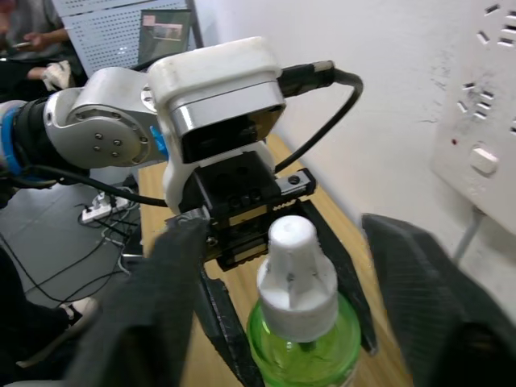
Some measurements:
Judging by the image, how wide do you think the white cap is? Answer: Looks like 2.4 centimetres.
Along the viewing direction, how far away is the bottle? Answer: Approximately 9.6 centimetres.
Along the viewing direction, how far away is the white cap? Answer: The white cap sits about 8.8 centimetres away.
